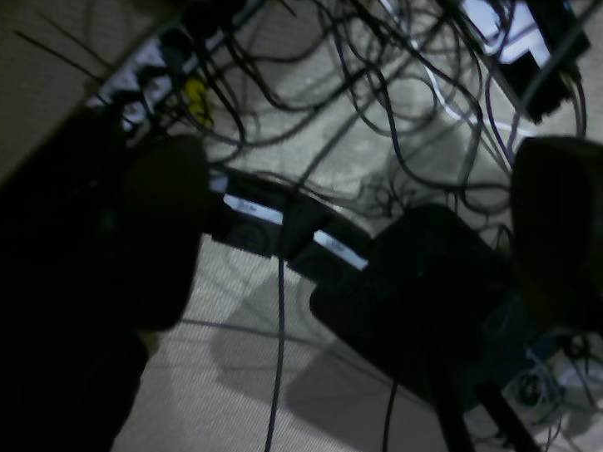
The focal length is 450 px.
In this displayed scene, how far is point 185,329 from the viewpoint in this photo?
81.9 cm

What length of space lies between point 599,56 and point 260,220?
1.705 feet

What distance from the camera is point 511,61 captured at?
53.8 centimetres

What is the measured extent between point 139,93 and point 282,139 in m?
0.181

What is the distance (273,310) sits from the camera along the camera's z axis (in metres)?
0.793

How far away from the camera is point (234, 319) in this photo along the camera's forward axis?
31.75 inches

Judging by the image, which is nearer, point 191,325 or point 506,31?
point 506,31

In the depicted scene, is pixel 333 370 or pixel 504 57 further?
pixel 333 370

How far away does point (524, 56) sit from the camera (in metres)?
0.533

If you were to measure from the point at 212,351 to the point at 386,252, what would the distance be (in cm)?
36.7

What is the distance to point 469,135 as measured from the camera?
1.994ft

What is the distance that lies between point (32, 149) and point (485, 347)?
30.66 inches

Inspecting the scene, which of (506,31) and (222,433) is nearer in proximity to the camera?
(506,31)

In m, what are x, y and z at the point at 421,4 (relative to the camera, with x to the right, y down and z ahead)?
(0.145, -0.270, 0.524)

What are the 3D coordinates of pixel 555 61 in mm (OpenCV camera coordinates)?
(325, -213, 531)

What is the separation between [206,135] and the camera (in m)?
0.632

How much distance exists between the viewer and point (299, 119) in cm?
61.2
